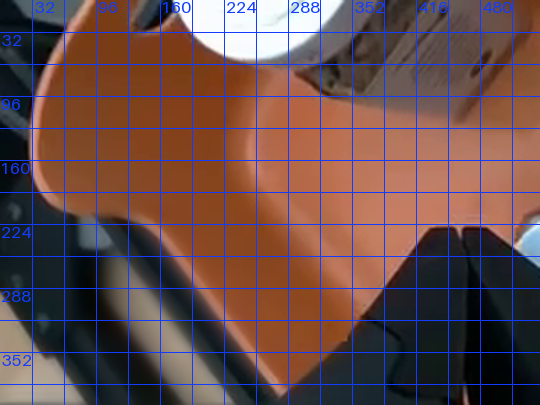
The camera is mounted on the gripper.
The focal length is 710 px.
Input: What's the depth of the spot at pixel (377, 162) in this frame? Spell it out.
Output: twenty-four centimetres
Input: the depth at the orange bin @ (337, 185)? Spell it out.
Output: twenty-five centimetres
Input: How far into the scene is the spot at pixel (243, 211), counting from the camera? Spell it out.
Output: twenty-five centimetres
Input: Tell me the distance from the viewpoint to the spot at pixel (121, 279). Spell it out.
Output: thirty-one centimetres
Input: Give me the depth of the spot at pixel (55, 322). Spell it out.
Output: twenty-nine centimetres
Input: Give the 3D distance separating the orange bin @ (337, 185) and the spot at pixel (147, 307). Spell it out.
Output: ten centimetres
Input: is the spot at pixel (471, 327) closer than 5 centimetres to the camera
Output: no
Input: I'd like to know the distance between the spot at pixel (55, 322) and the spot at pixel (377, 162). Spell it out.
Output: fourteen centimetres
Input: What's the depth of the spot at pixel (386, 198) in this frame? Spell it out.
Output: twenty-four centimetres
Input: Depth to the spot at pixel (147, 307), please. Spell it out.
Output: thirty centimetres
